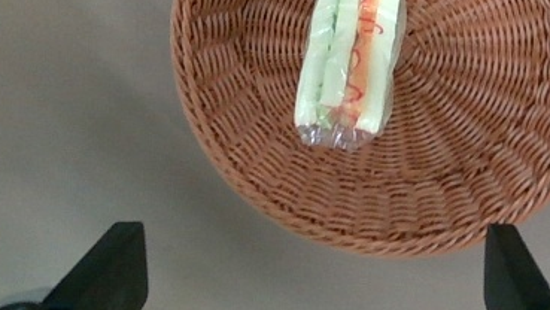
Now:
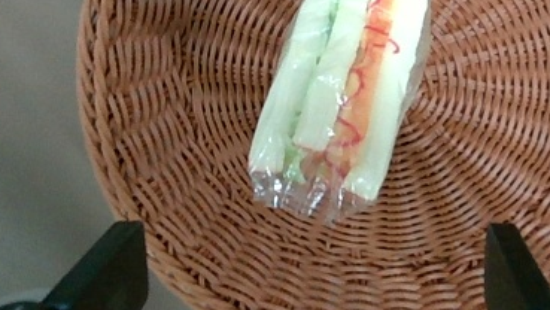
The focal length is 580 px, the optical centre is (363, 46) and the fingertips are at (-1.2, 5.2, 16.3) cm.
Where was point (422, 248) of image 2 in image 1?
[442, 164]
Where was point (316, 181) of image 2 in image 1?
[337, 125]
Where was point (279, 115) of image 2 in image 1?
[308, 88]
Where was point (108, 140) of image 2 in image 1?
[205, 122]
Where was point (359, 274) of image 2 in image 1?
[399, 190]
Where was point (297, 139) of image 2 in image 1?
[321, 101]
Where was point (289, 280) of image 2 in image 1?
[348, 200]
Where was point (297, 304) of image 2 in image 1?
[356, 216]
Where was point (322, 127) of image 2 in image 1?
[335, 92]
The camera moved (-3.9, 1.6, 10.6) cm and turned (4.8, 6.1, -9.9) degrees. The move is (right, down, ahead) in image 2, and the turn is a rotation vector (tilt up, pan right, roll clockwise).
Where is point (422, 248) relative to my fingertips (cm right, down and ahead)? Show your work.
Same point in image 1: (442, 164)
Lens distortion: small
Without the rotation = (442, 164) rotated by (-4.8, -6.1, 9.9) degrees = (355, 221)
Shift in x = 355 - 422 = -67 px
Pixels from centre = 355 - 363 = -8 px
Depth = (focal length × move right - pixels from centre × move ahead) / shift = (580 × (-3.9) - (-8) × 10.6) / (-67) = (-2262 - (-84.8)) / (-67) = -2177.2 / (-67) = 32.5 cm
Right of the camera = (x - centre x) × depth / focal length = (422 - 363) × 32.5 / 580 = 3.3 cm
Down from the camera = (y - centre y) × depth / focal length = (248 - 46) × 32.5 / 580 = 11.3 cm
Offset = (right, down, depth) - fingertips = (3.3, 11.3, 32.5) - (-1.2, 5.2, 16.3) = (4.5, 6.1, 16.2) cm
Between the fingers? no
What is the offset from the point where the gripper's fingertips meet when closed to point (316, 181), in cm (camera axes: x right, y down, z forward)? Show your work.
Same point in image 1: (337, 125)
Lens distortion: small
Without the rotation = (337, 125) rotated by (-4.8, -6.1, 9.9) degrees = (256, 165)
Shift in x = 256 - 316 = -60 px
Pixels from centre = 256 - 363 = -107 px
Depth = (focal length × move right - pixels from centre × move ahead) / shift = (580 × (-3.9) - (-107) × 10.6) / (-60) = (-2262 - (-1134.2)) / (-60) = -1127.8 / (-60) = 18.8 cm
Right of the camera = (x - centre x) × depth / focal length = (316 - 363) × 18.8 / 580 = -1.5 cm
Down from the camera = (y - centre y) × depth / focal length = (181 - 46) × 18.8 / 580 = 4.4 cm
Offset = (right, down, depth) - fingertips = (-1.5, 4.4, 18.8) - (-1.2, 5.2, 16.3) = (-0.3, -0.8, 2.5) cm
Between the fingers? no
